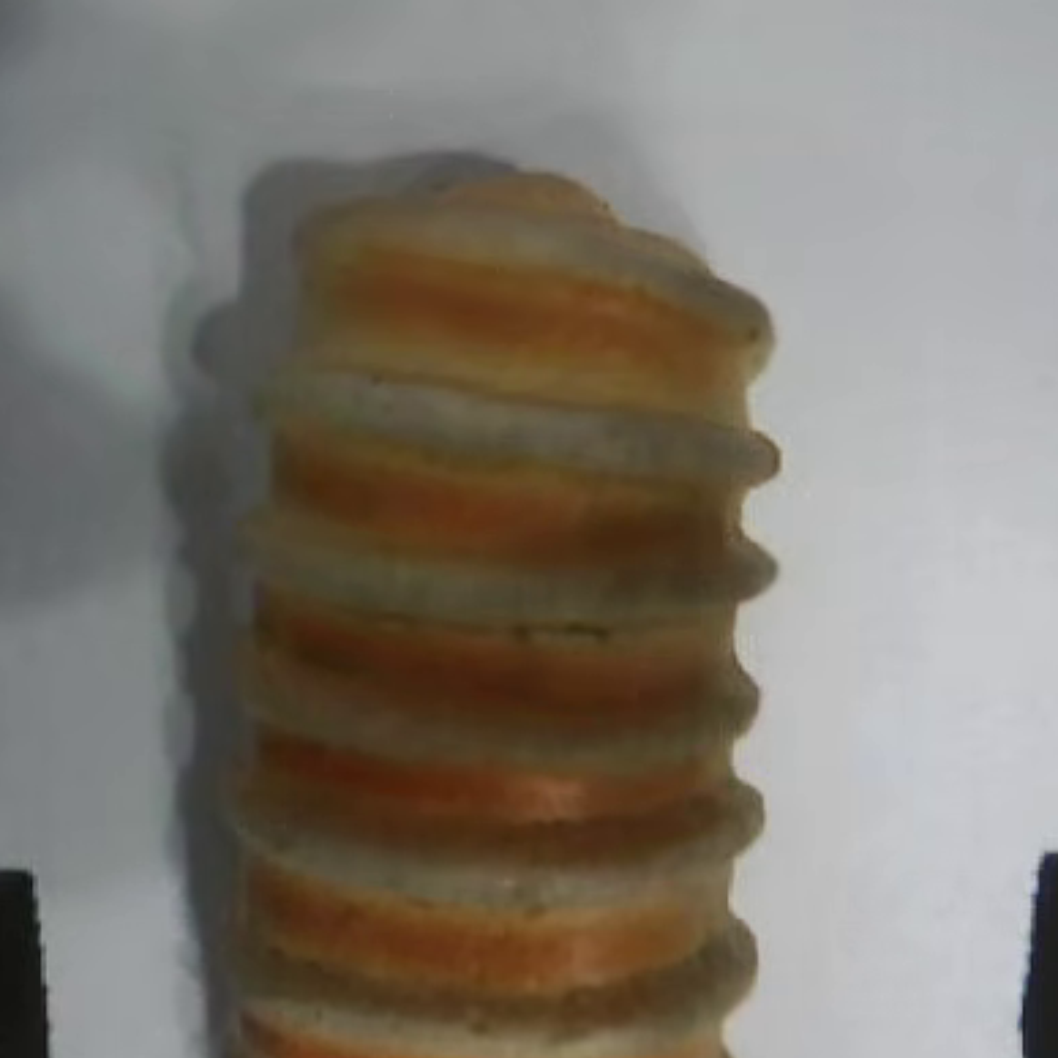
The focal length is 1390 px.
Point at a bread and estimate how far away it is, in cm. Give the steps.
Position in the image: (494, 819)
Edge pixels: (255, 725), (731, 744)
Size in pixels = √((731 − 255)² + (744 − 725)²) = 476 px
Actual size ≈ 4.5 cm
Depth = focal length × actual size / size in pixels = 1390 × 4.5 / 476 = 13.1 cm
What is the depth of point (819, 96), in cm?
15.0
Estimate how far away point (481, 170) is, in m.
0.149
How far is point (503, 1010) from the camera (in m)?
0.120
